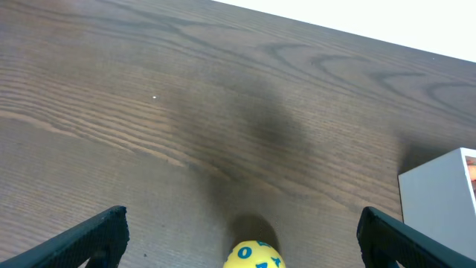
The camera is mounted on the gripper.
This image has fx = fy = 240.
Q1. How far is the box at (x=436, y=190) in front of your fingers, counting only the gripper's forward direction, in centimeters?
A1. 15.1 cm or so.

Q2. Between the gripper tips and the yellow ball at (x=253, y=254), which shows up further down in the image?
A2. The yellow ball at (x=253, y=254) is further down in the image.

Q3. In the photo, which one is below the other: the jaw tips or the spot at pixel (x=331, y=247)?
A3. The spot at pixel (x=331, y=247) appears below the jaw tips in the photo.

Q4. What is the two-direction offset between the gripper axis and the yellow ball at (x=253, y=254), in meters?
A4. You'd move 0.013 m right and 0.136 m down.

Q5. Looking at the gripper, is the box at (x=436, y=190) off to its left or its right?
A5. Going by the photo, right.

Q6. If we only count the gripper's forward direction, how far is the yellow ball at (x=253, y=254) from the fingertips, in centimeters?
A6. Roughly 8.9 cm.

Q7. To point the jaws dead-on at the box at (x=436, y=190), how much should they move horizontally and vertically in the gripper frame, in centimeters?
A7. Go 22.8 cm right and 10.8 cm down.

